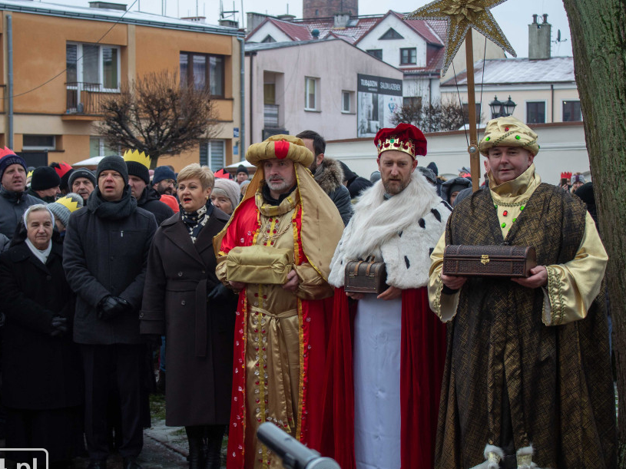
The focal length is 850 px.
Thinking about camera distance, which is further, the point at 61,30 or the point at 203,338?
the point at 61,30

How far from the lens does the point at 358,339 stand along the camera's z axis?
16.1 ft

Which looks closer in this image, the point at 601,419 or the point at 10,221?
the point at 601,419

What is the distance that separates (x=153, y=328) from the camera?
5.50 metres

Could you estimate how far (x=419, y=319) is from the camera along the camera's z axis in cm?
468

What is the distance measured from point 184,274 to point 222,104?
26732mm

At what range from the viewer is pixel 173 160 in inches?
1175

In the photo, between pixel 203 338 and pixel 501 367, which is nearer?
pixel 501 367

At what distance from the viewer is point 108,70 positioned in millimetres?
29063

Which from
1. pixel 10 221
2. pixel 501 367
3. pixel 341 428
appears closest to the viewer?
pixel 501 367

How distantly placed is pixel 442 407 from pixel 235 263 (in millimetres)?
1522

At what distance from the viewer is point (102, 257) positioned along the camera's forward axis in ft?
18.5

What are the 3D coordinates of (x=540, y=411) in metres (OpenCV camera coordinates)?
(1.08, 0.84, 4.10)

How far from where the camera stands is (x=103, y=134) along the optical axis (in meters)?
26.6

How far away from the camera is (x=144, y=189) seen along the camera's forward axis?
711 centimetres

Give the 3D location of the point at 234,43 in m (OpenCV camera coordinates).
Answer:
(-2.90, -7.09, 31.45)

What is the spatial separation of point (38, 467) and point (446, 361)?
2.92 meters

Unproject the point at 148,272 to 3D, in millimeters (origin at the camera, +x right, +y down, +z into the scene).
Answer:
(-1084, 253, 5581)

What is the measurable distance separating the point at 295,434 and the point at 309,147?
2.13 meters

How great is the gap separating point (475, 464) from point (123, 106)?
2245cm

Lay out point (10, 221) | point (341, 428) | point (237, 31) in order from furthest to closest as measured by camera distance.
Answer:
point (237, 31), point (10, 221), point (341, 428)

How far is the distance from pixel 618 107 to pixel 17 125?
981 inches

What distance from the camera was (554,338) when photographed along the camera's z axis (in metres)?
4.15
